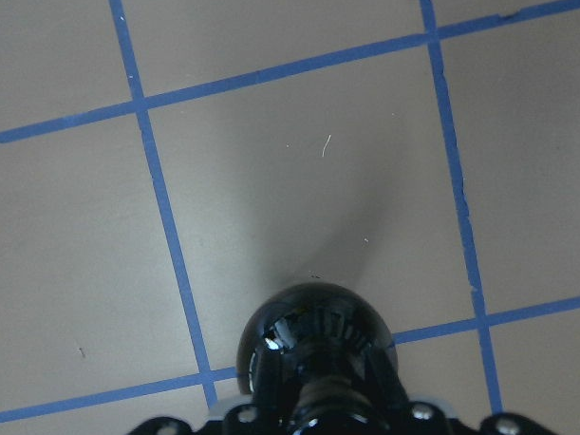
> 70cm: is point [498, 335] farther than that from the camera?
no
> If I'm looking through this camera, how far away is point [51, 308]? I need it in cm.
38cm
> Depth-wise, which is further back, point [384, 425] or point [440, 122]?
point [440, 122]
> How far is point [23, 365] from me, looking through this camera? I need it in cm.
39cm
> Range to point [59, 28]? I need it in cm.
36cm
